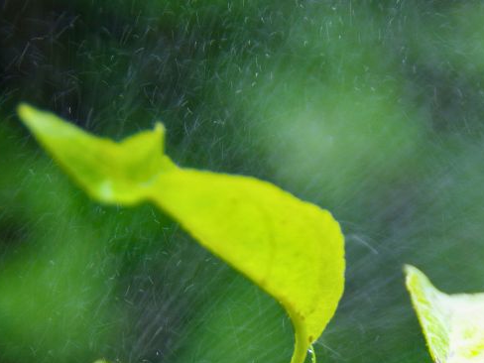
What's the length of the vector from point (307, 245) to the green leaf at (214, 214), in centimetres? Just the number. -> 2.3
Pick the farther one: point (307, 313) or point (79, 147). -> point (307, 313)
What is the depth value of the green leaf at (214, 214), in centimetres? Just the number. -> 25.8
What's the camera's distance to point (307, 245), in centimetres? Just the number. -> 27.7
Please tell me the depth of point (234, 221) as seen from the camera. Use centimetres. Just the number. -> 26.1
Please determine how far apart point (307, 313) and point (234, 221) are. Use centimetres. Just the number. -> 3.6
